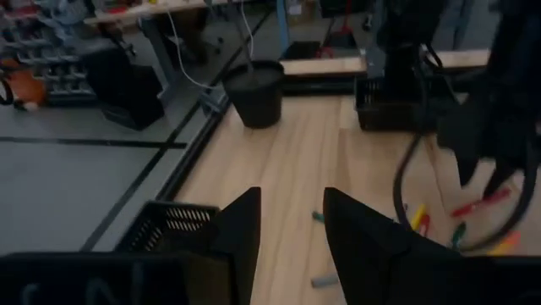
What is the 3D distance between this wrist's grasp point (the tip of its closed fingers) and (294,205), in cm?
28.7

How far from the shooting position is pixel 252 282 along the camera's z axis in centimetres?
8.7

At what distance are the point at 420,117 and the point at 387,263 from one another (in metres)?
0.362

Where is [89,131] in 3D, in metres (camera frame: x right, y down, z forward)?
(-1.631, -0.210, 2.418)

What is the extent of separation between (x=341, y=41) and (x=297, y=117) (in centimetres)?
259.8

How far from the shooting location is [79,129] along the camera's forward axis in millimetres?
2473

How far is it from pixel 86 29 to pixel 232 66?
52.81 inches

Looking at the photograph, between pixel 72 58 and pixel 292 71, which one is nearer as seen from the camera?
pixel 292 71

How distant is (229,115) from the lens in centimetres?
60.2

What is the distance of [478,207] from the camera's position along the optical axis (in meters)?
0.341

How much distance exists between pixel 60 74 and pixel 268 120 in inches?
117.32

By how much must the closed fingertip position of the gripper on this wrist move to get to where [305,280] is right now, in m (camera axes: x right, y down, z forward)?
(0.028, 0.122, 0.199)

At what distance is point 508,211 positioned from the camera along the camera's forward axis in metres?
0.331

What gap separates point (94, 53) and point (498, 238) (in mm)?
2275

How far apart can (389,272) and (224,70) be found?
308.3 centimetres

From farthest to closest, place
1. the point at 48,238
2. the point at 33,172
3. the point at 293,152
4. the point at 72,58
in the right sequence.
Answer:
1. the point at 72,58
2. the point at 33,172
3. the point at 48,238
4. the point at 293,152

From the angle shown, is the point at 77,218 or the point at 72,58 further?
the point at 72,58

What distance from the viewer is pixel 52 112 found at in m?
2.850

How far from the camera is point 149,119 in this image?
2324mm

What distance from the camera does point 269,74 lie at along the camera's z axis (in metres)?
0.510

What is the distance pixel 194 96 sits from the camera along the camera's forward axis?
8.602ft

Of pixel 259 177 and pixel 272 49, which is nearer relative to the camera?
pixel 259 177

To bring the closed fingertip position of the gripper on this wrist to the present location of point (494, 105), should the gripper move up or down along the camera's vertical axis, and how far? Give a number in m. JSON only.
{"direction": "up", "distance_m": 0.067}

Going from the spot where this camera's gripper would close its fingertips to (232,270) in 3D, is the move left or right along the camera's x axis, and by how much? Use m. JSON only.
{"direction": "left", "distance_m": 0.019}

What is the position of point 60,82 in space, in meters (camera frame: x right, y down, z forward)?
(-2.099, -0.719, 2.683)

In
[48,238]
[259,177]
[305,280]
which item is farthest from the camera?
[48,238]

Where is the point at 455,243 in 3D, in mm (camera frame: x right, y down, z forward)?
(210, 101, 312)
